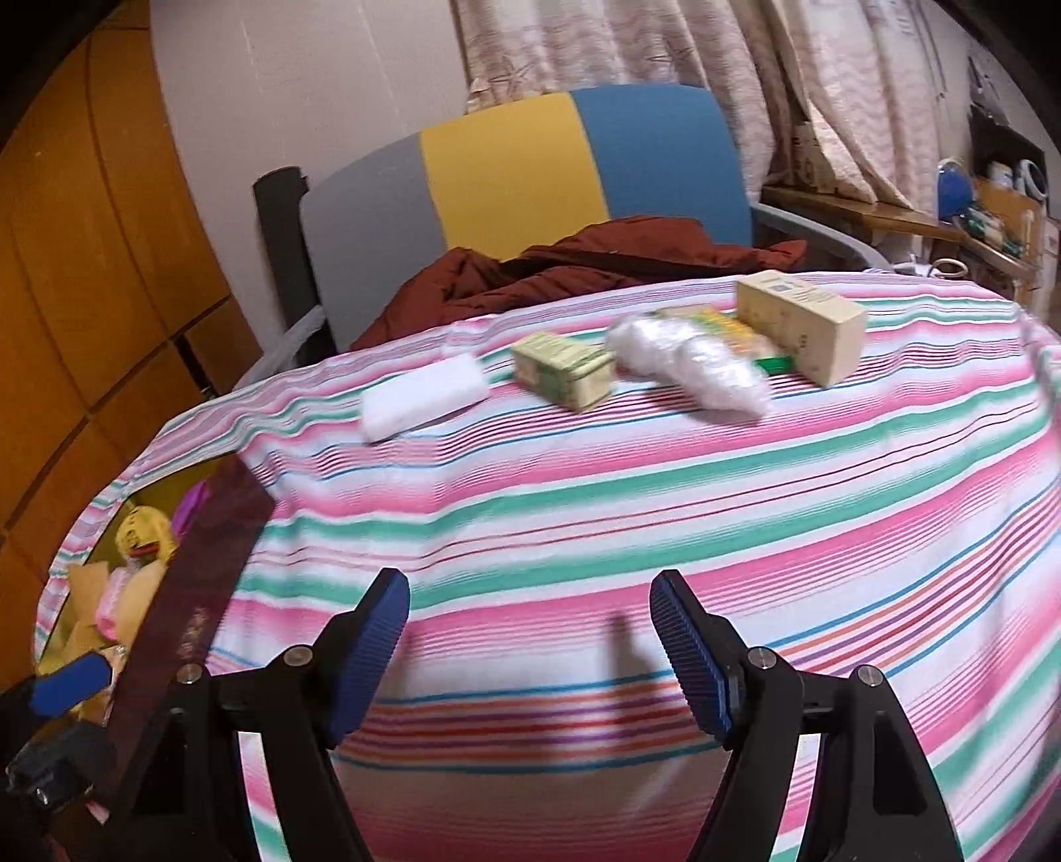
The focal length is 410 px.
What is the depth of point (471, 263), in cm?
58.1
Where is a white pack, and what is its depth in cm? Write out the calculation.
Pixel: (424, 398)
Edge pixels: (360, 420), (484, 372)
Size in pixels = sqrt((484 - 360)^2 + (420 - 372)^2) = 133 px
Physical size: about 9.7 cm
Depth = focal length * physical size / size in pixels = 410 * 9.7 / 133 = 29.9 cm
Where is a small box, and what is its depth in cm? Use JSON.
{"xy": [563, 369], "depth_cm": 23.8}
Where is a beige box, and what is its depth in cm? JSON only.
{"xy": [802, 325], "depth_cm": 21.6}
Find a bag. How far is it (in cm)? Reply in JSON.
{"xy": [695, 370], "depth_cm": 21.0}
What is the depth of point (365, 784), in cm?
11.4
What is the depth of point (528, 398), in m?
0.279
